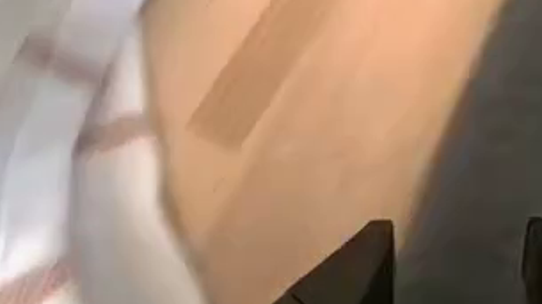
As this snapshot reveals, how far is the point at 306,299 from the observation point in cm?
7.3

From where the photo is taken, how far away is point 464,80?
13.3 cm

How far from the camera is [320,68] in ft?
0.48

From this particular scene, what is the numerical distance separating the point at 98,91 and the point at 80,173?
22 mm

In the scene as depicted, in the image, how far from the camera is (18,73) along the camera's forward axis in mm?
166

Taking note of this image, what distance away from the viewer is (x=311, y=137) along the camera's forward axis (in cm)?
14.3

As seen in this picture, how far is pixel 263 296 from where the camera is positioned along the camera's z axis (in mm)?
144

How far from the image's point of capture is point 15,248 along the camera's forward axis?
0.521 feet

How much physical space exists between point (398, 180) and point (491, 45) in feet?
0.13

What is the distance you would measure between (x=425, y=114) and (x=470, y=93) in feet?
0.04

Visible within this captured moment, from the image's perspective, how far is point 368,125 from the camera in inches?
5.47

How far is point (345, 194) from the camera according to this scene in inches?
5.48

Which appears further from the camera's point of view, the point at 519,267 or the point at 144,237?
the point at 144,237

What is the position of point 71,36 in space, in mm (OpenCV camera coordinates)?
(-51, -31, 164)

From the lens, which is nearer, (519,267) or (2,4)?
(519,267)

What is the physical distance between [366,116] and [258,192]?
3.3 centimetres

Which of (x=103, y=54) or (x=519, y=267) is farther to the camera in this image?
(x=103, y=54)

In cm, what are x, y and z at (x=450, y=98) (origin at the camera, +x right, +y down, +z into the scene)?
(4.3, -1.3, 13.3)

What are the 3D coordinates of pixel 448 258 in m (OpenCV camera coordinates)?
(0.042, 0.025, 0.130)

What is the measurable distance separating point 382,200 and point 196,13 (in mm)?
70

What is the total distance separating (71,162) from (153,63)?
33mm
